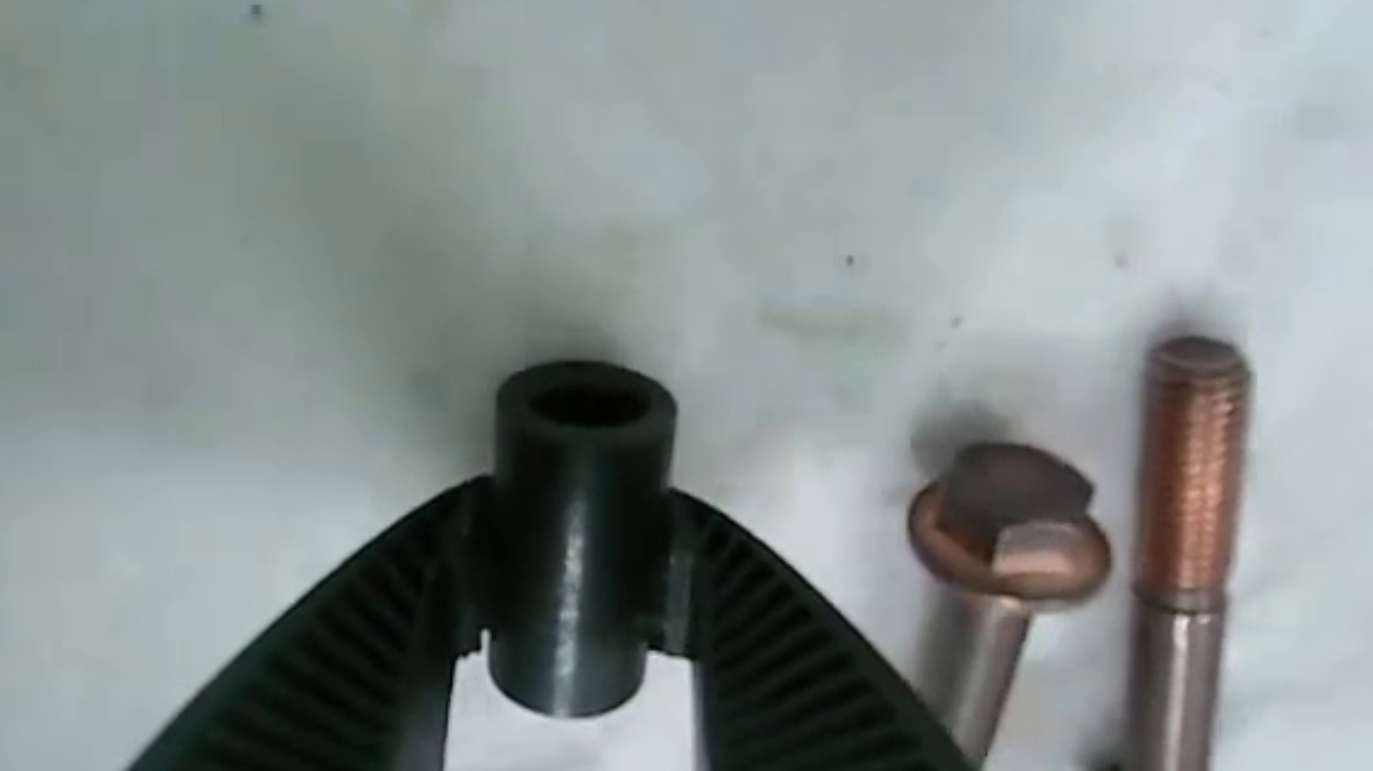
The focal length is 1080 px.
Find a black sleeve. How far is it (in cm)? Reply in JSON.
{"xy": [581, 531], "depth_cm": 12.0}
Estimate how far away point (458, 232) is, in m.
0.13
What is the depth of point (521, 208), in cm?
12.9
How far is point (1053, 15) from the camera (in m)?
0.12
